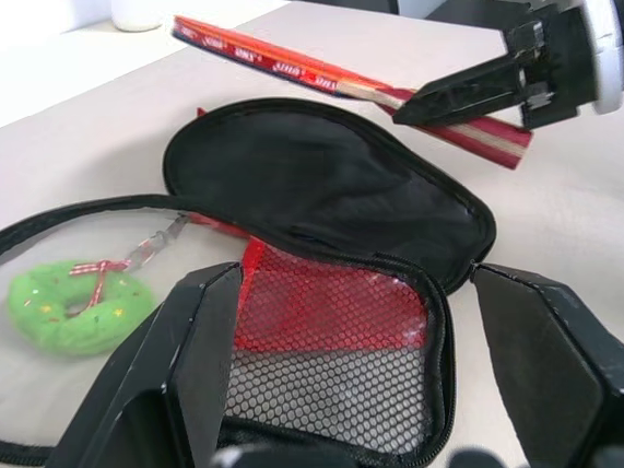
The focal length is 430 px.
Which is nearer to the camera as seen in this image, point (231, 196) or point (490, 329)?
point (490, 329)

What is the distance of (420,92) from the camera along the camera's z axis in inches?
9.30

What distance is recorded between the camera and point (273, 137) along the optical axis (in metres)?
0.379

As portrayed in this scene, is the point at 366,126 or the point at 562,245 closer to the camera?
the point at 562,245

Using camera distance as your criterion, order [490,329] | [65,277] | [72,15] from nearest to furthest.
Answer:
[490,329] → [65,277] → [72,15]

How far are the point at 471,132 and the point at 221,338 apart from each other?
0.685 ft

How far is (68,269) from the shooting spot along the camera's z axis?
25.0 centimetres

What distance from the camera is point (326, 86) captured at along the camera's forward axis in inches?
10.28

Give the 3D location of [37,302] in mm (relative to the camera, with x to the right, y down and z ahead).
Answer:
(-146, 36, 229)

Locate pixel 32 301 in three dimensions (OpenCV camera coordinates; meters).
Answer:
(-0.148, 0.036, 0.229)

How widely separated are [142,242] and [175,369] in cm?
24.1

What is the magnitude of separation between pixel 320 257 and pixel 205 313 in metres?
0.182

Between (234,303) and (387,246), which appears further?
(387,246)

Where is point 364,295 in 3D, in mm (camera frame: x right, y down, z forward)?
(29, 35, 241)

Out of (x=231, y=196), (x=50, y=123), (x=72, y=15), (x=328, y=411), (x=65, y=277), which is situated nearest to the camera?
(x=328, y=411)

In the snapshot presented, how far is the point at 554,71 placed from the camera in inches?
8.09

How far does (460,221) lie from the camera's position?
29.9cm

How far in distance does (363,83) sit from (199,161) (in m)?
0.157

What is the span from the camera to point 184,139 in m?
0.372

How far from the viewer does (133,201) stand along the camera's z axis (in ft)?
0.976

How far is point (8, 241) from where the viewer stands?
27.3 centimetres

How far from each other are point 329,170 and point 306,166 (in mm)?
19
